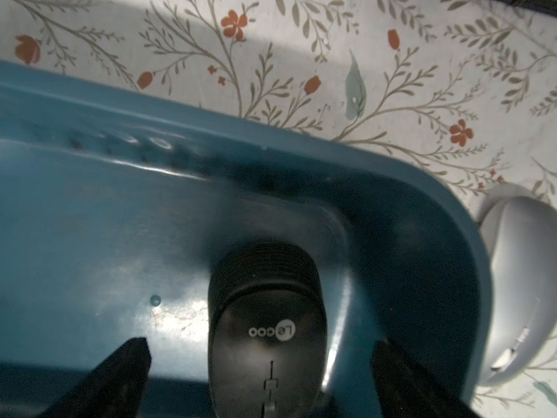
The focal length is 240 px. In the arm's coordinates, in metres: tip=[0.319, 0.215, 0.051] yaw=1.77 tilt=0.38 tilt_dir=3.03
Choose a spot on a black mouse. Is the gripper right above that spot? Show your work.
Black mouse: at (267, 330)
Going straight down, the gripper lands at: (262, 337)
Gap right in the picture ≈ 0.002 m
Gap up in the picture ≈ 0.003 m
Picture right, in the arm's axes = (cos(yaw), sin(yaw)) = (cos(1.77), sin(1.77)) = (-0.198, 0.980)
Picture up, in the arm's axes = (-sin(yaw), cos(yaw)) = (-0.980, -0.198)
Move = gap right · picture right + gap up · picture up = 0.002 · (-0.198, 0.980) + 0.003 · (-0.980, -0.198) = (-0.003, 0.001) m
New position = tip + move = (0.319, 0.215) + (-0.003, 0.001) = (0.316, 0.216) m
Length of the move = √((-0.003)² + 0.001²) = 0.003 m
Lined up (within 0.02 m)? 0.003 < 0.02, so yes
